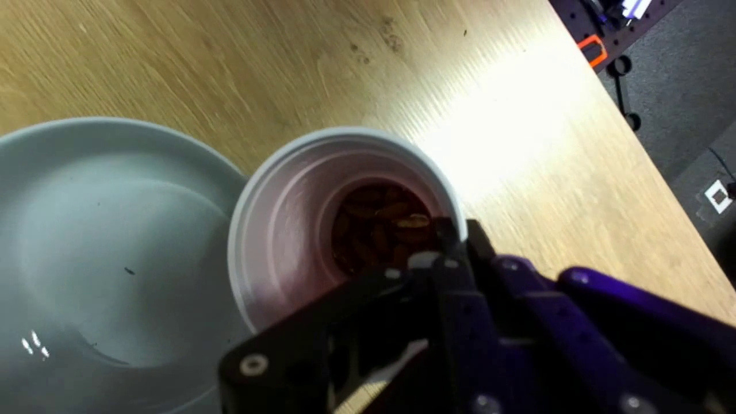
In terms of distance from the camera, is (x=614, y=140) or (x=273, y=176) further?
(x=614, y=140)

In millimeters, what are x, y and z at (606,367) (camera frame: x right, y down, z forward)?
(43, 29, 77)

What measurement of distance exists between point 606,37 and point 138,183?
44.3cm

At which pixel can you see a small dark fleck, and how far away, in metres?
(129,271), 0.251 metres

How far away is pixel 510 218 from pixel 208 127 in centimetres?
21.1

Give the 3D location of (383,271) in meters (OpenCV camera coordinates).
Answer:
(0.003, 0.018, 0.119)

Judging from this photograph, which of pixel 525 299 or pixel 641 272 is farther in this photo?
pixel 641 272

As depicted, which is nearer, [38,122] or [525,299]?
[525,299]

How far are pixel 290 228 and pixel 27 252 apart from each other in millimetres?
158

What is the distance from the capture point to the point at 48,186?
0.238 metres

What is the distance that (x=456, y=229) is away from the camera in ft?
0.518

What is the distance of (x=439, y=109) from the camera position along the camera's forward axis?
0.291 metres

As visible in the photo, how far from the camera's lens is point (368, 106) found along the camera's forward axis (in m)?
0.282

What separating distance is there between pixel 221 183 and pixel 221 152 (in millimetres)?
25

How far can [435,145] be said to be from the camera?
29.0 cm

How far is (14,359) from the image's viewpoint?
0.739 ft

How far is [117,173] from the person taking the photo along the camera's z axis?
248 millimetres

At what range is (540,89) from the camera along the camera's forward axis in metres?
0.306
